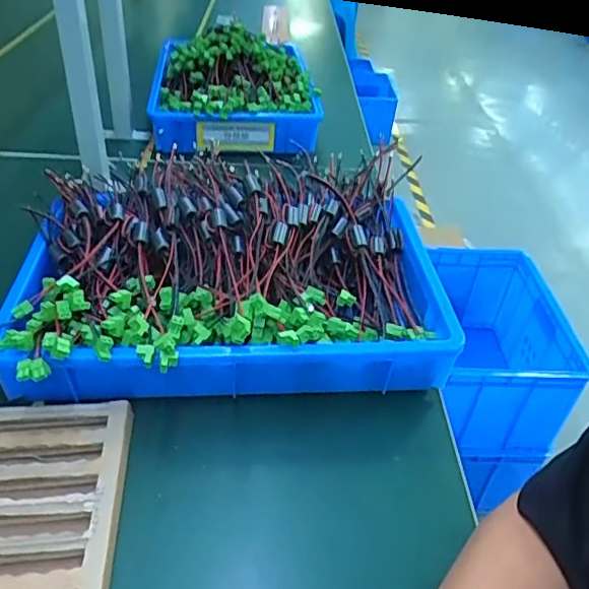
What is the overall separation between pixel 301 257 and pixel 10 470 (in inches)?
13.61

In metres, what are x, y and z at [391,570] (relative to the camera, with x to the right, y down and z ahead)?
(0.075, 0.213, 0.453)

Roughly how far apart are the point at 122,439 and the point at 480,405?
28.58 inches

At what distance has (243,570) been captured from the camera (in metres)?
0.44

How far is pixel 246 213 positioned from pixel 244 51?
0.37 meters

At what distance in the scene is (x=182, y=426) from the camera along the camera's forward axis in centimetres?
54.0

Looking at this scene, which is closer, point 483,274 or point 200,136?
point 200,136

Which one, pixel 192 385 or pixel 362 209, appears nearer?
pixel 192 385

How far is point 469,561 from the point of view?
38.9cm

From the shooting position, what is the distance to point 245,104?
0.84 metres

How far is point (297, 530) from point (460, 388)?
614mm

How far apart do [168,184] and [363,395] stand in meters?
0.32

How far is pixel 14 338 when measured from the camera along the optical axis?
49.1cm

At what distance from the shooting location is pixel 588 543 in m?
0.37

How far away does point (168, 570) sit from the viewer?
0.43 metres

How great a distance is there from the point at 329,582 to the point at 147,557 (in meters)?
0.14

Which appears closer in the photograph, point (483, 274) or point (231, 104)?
point (231, 104)

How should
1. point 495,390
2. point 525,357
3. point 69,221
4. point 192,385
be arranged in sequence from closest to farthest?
point 192,385 → point 69,221 → point 495,390 → point 525,357

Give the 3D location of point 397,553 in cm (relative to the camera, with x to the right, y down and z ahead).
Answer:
(8.1, 20.5, 46.3)

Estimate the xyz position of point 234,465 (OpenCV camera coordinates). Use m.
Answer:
(-0.052, 0.149, 0.509)

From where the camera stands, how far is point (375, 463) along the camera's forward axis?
0.53 metres

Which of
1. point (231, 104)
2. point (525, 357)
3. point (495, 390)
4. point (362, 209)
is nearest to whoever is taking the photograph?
point (362, 209)

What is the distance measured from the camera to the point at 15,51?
1.02 metres
